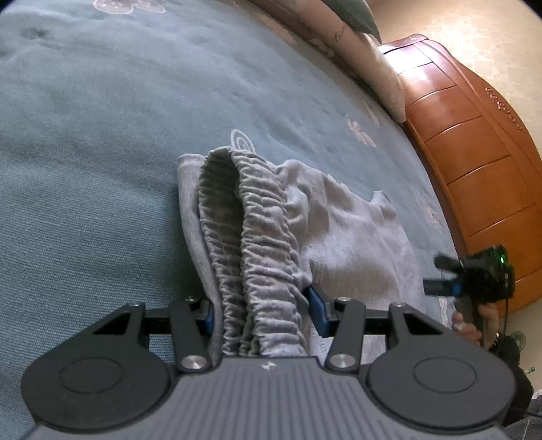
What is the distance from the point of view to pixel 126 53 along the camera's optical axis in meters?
0.165

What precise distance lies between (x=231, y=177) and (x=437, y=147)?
1183 millimetres

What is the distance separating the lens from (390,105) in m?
0.928

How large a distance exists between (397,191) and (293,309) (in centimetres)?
48.1

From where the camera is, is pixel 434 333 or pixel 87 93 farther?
pixel 87 93

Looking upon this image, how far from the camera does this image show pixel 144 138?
14.9 centimetres

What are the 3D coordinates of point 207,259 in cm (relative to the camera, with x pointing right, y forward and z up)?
(-2.9, 11.9, -1.5)

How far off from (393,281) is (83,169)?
26.0cm

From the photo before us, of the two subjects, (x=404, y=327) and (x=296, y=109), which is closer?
(x=404, y=327)

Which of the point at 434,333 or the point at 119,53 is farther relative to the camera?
the point at 119,53

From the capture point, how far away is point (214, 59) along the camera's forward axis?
251mm

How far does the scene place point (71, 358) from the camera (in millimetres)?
46

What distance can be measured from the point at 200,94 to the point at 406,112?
1.268 metres

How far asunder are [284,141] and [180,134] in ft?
0.417

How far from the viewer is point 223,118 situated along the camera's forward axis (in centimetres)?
21.1

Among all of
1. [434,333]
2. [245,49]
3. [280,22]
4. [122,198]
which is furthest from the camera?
[280,22]

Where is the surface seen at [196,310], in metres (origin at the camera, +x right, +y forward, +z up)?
(-0.029, 0.096, -0.033)

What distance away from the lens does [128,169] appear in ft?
0.439

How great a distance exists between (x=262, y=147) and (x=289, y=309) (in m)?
0.168

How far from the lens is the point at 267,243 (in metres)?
0.114

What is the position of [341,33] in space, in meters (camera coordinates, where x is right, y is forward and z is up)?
(0.248, 0.644, 0.663)

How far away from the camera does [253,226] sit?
4.50 inches

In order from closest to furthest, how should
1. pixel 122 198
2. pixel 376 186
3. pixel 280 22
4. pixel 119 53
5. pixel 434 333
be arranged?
pixel 434 333, pixel 122 198, pixel 119 53, pixel 376 186, pixel 280 22
